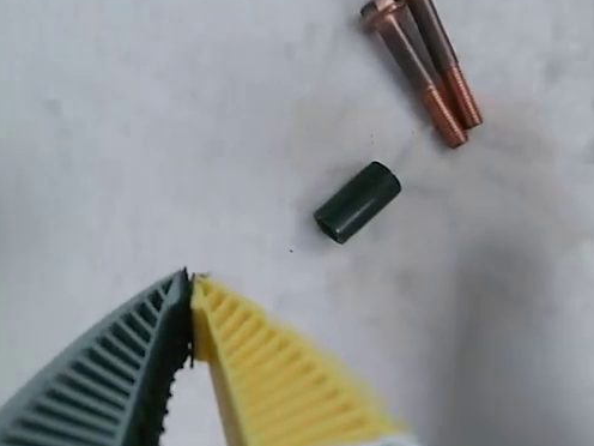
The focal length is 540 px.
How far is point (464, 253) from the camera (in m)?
0.230
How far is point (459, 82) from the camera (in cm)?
23.2
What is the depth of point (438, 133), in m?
0.236
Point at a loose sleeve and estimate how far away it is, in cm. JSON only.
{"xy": [359, 200], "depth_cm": 22.2}
